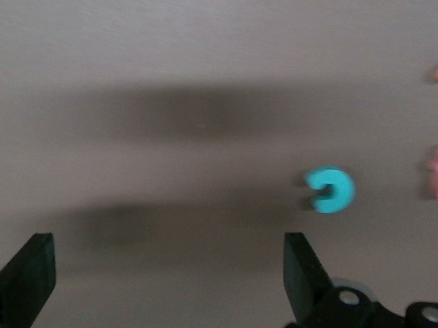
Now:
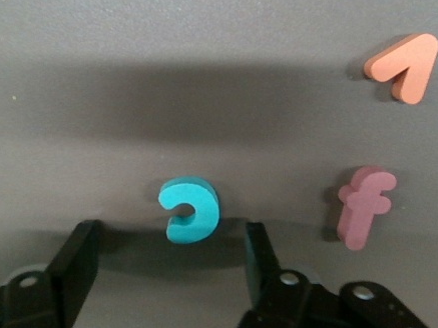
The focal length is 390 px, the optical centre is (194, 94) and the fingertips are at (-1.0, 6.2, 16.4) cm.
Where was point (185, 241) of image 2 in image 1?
[331, 210]
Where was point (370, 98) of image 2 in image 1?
out of view
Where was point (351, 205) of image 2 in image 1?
out of view
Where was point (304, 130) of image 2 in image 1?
[400, 122]
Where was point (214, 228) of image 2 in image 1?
[352, 198]
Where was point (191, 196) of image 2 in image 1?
[332, 178]
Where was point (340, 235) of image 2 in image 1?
[434, 194]
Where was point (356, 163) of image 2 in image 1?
out of view
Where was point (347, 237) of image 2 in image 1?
out of view
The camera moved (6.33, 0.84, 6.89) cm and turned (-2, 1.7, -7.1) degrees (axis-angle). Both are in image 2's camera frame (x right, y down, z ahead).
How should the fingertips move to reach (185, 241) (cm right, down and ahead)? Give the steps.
Match in image 1: (331, 210)
Lens distortion: small
Corrected for the turn = (331, 210) rotated by (2, -1.7, 7.1) degrees = (303, 209)
Parallax in x = 303 - 185 = 118 px
Pixels from centre = 303 - 194 = 109 px
Depth = (focal length * move right - pixels from centre * move ahead) / parallax = (390 * 6.33 - 109 * 6.89) / 118 = (2468.7 - 751.01) / 118 = 1717.69 / 118 = 14.6 cm
Right of the camera = (x - centre x) * depth / focal length = (185 - 194) * 14.6 / 390 = -0.3 cm
Down from the camera = (y - centre y) * depth / focal length = (241 - 94) * 14.6 / 390 = 5.5 cm
From the fingertips = (right, down, depth) - fingertips = (-0.3, 5.5, 14.6) - (-1.0, 6.2, 16.4) = (0.7, -0.7, -1.8) cm
Between the fingers? yes
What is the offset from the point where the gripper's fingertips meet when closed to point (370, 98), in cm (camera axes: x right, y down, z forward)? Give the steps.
Match in image 1: out of view, so can't triangulate
Estimated depth ≈ 14.7 cm
Right of the camera = (x - centre x) * depth / focal length = (370 - 194) * 14.7 / 390 = 6.6 cm
Down from the camera = (y - centre y) * depth / focal length = (98 - 94) * 14.7 / 390 = 0.2 cm
From the fingertips = (right, down, depth) - fingertips = (6.6, 0.2, 14.7) - (-1.0, 6.2, 16.4) = (7.6, -6.0, -1.7) cm
Between the fingers? no
